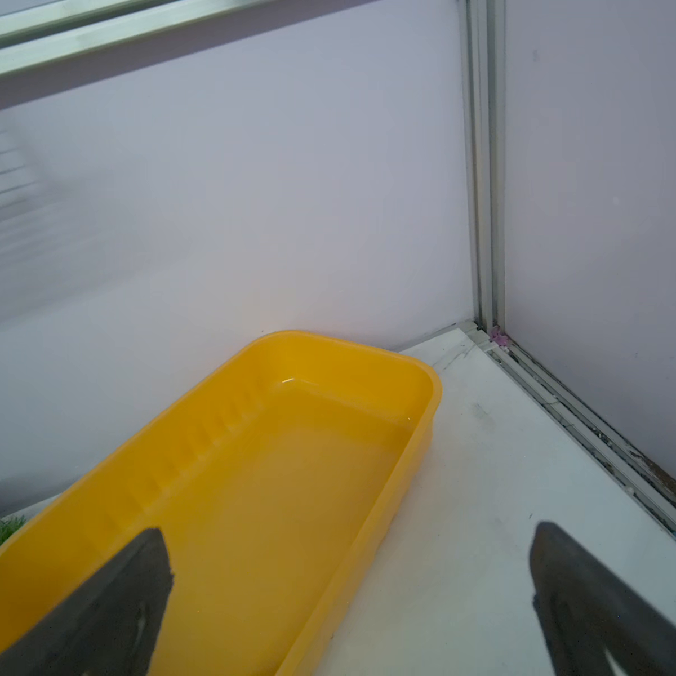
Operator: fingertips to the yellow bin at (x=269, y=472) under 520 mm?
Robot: Yes
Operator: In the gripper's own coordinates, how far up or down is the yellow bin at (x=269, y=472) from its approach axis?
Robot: Down by 215 mm
